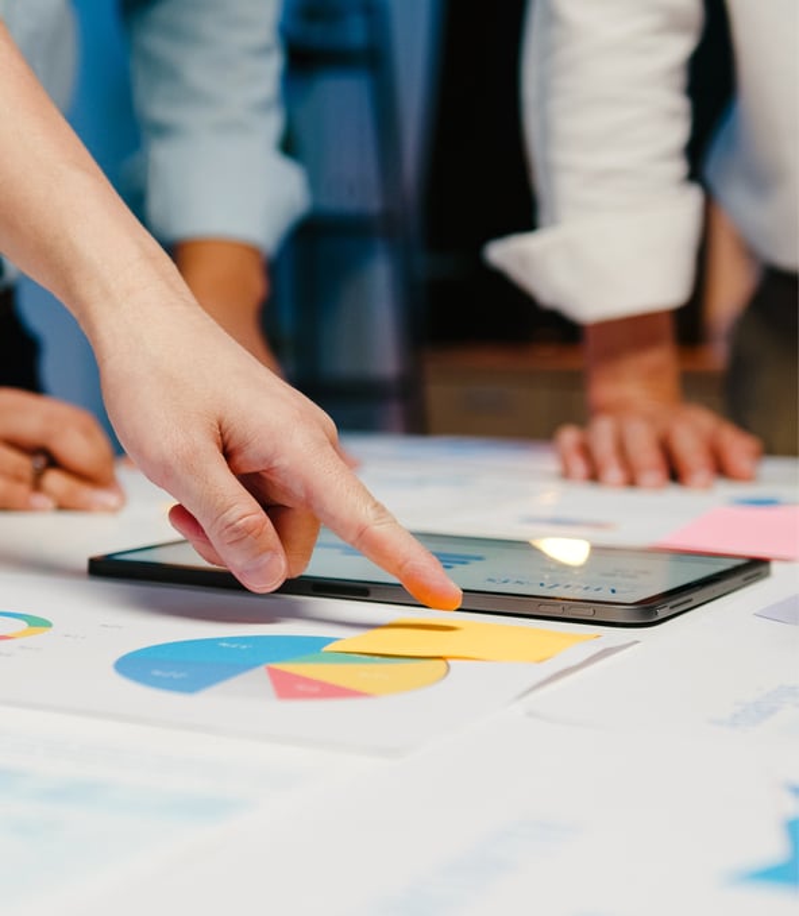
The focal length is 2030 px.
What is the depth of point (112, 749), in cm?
62.9
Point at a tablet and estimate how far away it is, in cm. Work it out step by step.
Pixel: (489, 578)
Edge pixels: (89, 561), (759, 578)
Span in the image = sqrt((759 - 89)^2 + (578 - 561)^2) = 670 px
Real span ≈ 27.9 cm
Distance = focal length * real span / span in the image = 2030 * 27.9 / 670 = 84.5 cm
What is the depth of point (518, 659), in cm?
71.6
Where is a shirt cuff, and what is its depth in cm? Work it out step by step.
Pixel: (608, 261)
Edge pixels: (494, 266), (697, 244)
Span in the image = sqrt((697 - 494)^2 + (266 - 244)^2) = 204 px
Real span ≈ 13.9 cm
Distance = focal length * real span / span in the image = 2030 * 13.9 / 204 = 138.3 cm
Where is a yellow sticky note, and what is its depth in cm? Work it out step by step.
Pixel: (460, 641)
Edge pixels: (325, 646), (593, 638)
Span in the image = sqrt((593 - 325)^2 + (646 - 638)^2) = 268 px
Real span ≈ 9.8 cm
Distance = focal length * real span / span in the image = 2030 * 9.8 / 268 = 74.2 cm
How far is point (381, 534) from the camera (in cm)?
77.2
